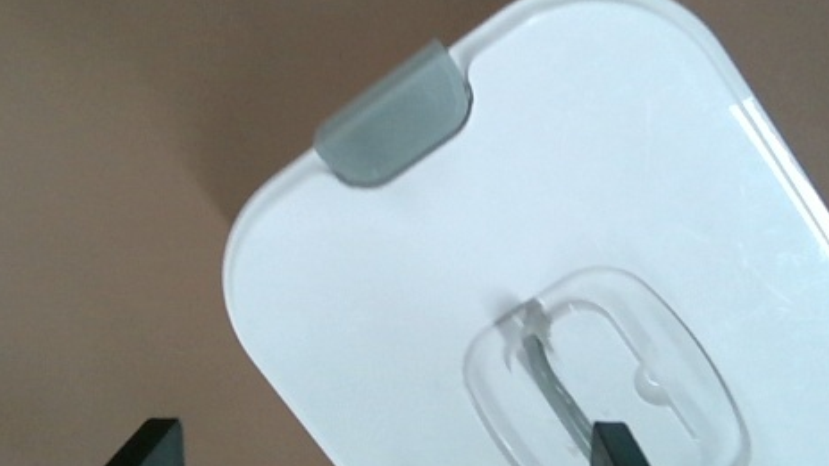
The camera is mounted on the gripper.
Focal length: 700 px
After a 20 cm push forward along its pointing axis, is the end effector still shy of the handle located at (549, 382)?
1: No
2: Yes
1
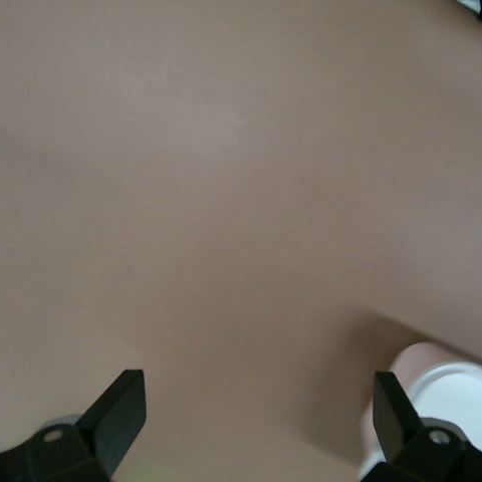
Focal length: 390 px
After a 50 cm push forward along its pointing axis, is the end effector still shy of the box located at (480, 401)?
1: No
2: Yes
1
